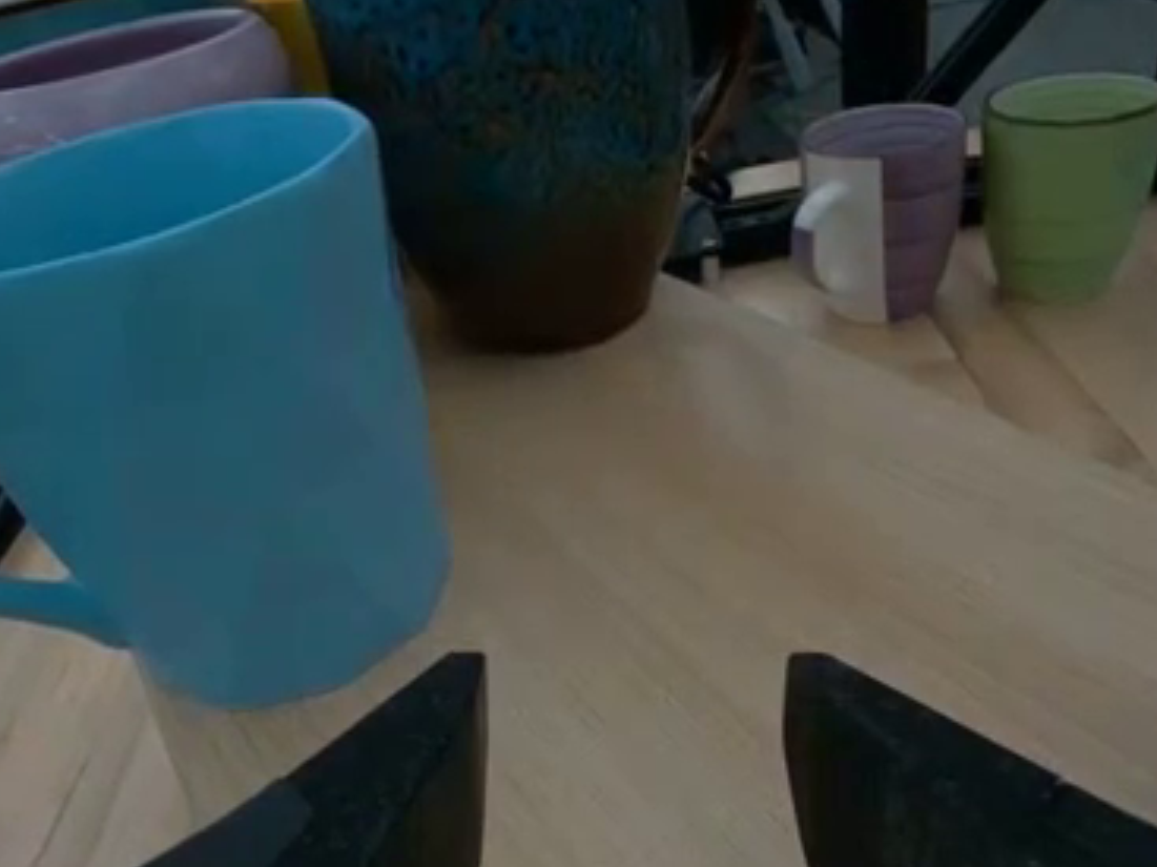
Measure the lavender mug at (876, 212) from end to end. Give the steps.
Actual size ≈ 12.0 cm
Opposite edges: (867, 321), (887, 104)
Apparent size = √((887 - 867)² + (321 - 104)²) = 218 px
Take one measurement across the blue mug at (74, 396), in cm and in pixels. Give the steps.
Actual size ≈ 9.7 cm
Opposite edges: (29, 157), (121, 644)
Apparent size = √((121 - 29)² + (644 - 157)²) = 496 px
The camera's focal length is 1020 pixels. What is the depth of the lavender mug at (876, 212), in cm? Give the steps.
Distance from the camera = focal length × actual size / apparent size = 1020 × 12.0 / 218 = 56.1 cm
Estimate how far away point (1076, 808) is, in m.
0.07
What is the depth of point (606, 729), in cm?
17.8
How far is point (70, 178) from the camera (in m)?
0.20
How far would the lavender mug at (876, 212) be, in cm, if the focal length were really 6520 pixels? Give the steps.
Distance from the camera = focal length × actual size / apparent size = 6520 × 12.0 / 218 = 358.9 cm
